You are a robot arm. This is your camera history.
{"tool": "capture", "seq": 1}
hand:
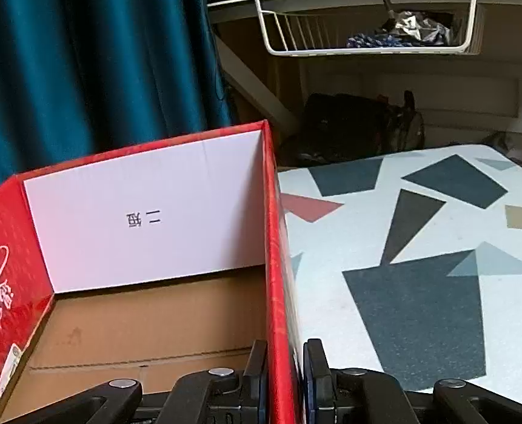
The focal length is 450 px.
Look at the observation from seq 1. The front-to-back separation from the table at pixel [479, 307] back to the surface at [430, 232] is 4.1 inches.
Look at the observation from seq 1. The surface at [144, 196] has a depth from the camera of 13.8 inches.
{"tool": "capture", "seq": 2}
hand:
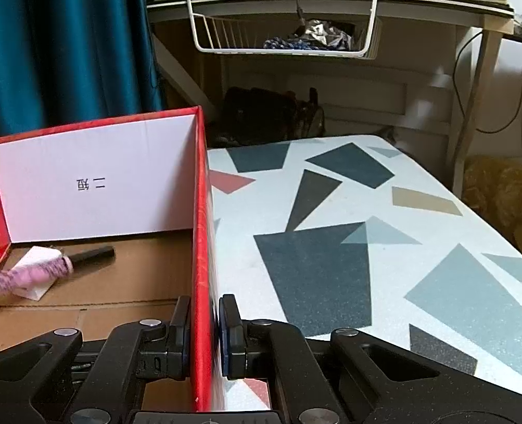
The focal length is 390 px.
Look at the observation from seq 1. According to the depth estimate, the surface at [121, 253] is 14.4 inches from the camera.
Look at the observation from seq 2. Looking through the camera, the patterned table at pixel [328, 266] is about 13.2 inches away.
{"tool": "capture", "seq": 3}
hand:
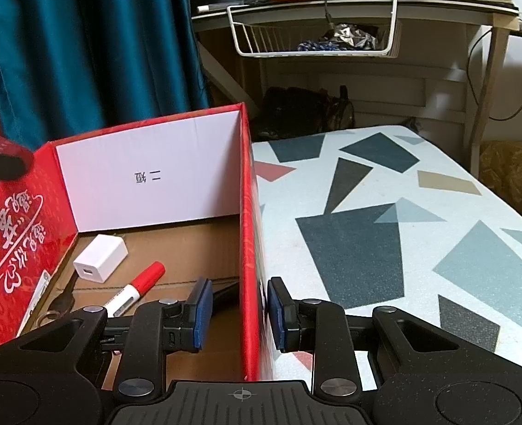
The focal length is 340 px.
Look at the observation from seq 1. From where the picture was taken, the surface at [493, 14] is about 35.8 inches away.
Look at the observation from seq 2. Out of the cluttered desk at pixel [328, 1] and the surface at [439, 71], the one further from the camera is the surface at [439, 71].
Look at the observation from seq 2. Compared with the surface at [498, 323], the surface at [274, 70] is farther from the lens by 35.5 inches.
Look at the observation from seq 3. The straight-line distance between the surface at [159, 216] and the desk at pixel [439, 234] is 11.6 inches.
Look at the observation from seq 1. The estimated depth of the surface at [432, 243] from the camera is 15.0 inches.
